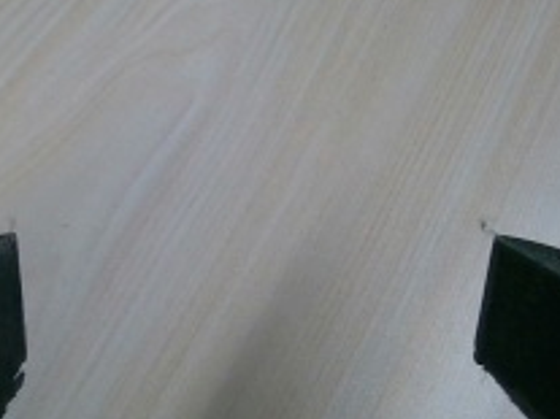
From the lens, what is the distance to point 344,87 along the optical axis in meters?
0.207

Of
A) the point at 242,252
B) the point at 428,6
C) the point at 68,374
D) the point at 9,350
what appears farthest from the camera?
the point at 428,6

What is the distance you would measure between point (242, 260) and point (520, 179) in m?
0.093

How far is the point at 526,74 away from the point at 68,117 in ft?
0.517

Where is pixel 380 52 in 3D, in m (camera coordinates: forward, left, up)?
(0.215, -0.034, 0.055)

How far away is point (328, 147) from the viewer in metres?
0.196

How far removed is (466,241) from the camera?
18.7 centimetres

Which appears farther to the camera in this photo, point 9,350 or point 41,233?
point 41,233

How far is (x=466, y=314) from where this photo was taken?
0.177m

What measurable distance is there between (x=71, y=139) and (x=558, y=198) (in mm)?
156

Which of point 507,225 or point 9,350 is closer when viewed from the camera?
point 9,350

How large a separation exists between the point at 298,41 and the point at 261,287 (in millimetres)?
93

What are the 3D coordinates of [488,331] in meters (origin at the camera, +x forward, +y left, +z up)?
(0.098, -0.033, -0.019)

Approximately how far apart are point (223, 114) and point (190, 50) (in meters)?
0.029

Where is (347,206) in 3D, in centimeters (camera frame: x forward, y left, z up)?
(18.8, -2.0, 0.1)

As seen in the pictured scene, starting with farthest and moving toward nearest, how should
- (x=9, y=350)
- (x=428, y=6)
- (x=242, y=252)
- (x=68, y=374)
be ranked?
(x=428, y=6) → (x=242, y=252) → (x=68, y=374) → (x=9, y=350)

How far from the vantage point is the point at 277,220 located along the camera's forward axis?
183 mm

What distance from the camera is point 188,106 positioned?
19.7 centimetres

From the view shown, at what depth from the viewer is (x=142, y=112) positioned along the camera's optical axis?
0.194 metres

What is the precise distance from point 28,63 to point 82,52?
19 mm

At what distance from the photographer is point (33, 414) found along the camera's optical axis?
0.150m

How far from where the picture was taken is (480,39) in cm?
22.2
